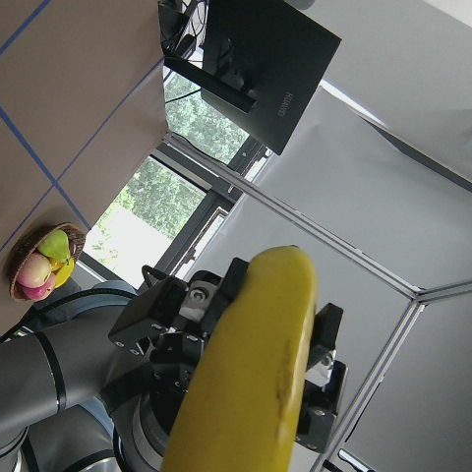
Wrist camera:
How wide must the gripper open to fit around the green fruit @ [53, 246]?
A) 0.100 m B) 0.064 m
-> B) 0.064 m
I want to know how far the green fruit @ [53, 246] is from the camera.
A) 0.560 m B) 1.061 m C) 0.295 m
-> B) 1.061 m
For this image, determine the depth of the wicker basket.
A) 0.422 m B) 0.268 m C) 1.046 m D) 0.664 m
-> C) 1.046 m
